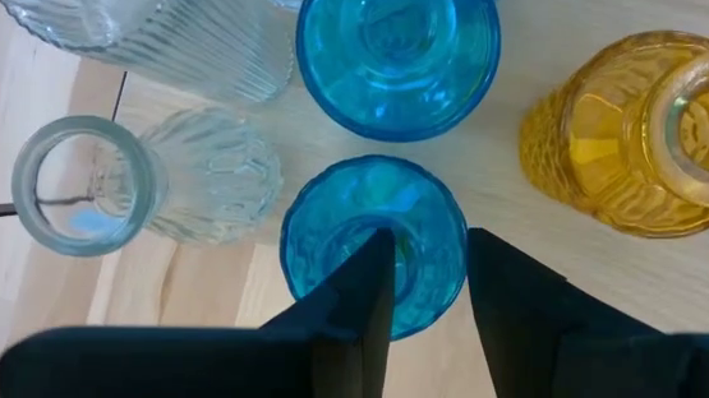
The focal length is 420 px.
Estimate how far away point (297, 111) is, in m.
0.222
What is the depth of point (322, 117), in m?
0.222
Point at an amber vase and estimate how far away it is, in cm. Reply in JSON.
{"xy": [658, 143], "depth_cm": 12.0}
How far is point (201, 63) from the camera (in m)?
0.139
